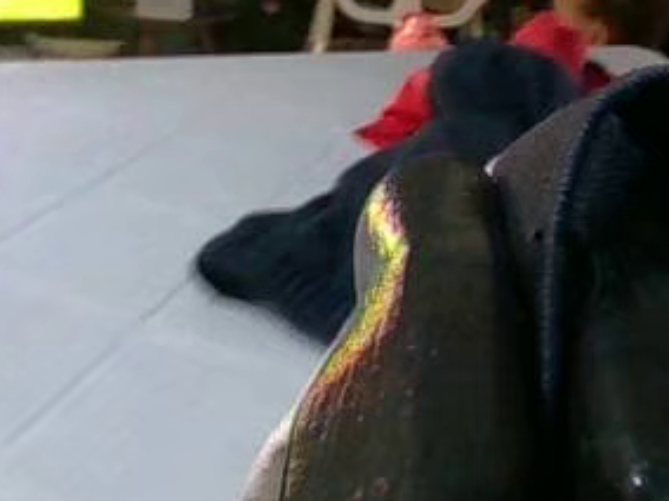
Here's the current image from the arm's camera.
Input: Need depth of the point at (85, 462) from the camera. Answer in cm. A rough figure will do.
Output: 37
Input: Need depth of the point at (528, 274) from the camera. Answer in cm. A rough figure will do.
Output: 7
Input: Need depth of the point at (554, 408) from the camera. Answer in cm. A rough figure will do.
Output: 6
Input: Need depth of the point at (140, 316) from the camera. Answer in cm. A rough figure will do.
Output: 46
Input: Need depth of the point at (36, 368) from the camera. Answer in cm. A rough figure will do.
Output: 42
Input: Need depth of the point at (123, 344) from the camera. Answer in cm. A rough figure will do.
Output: 44
